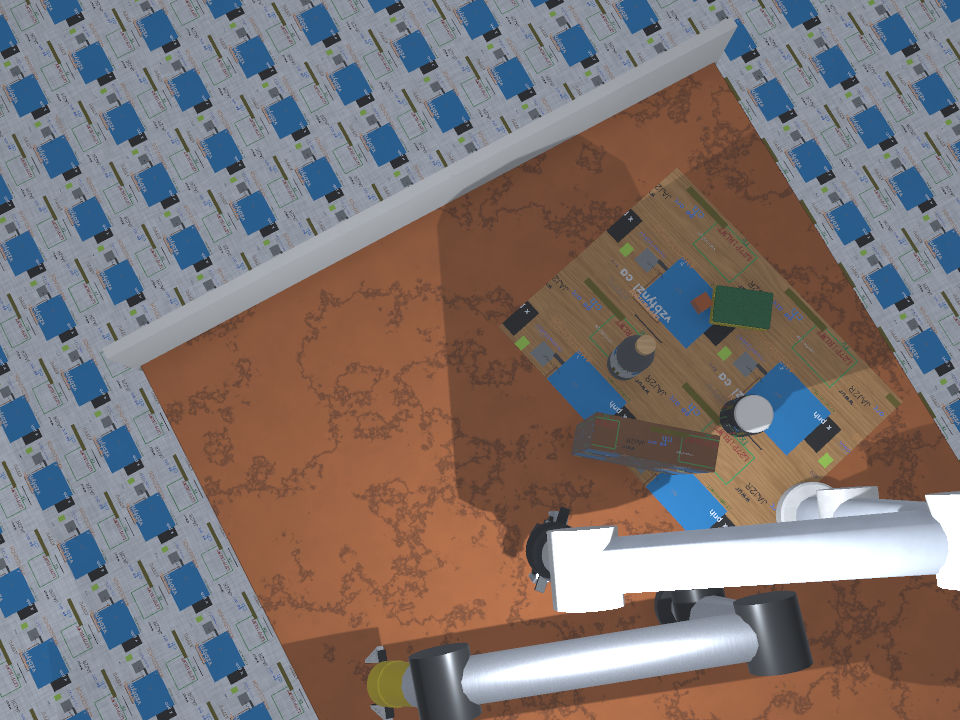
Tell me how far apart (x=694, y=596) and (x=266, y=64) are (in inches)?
74.27

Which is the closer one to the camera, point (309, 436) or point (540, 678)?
point (540, 678)

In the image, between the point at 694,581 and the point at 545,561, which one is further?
the point at 545,561

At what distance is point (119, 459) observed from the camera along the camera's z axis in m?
2.448

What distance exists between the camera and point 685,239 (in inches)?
67.26

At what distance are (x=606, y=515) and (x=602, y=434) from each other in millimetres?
324

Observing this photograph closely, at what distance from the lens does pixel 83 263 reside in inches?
99.19

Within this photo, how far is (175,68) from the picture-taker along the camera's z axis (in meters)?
2.594

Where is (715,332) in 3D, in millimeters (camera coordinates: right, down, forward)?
(425, -50, 1685)

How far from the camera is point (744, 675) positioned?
1.605 metres

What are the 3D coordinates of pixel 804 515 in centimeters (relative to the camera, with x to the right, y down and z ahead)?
(54.3, 26.0, 156.5)

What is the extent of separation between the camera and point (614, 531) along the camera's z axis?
1166 mm

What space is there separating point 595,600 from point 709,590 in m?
0.405

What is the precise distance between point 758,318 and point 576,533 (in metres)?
0.697

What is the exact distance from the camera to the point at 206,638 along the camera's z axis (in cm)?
238.7

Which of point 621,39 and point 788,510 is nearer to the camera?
point 788,510

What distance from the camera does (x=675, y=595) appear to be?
1.490 m
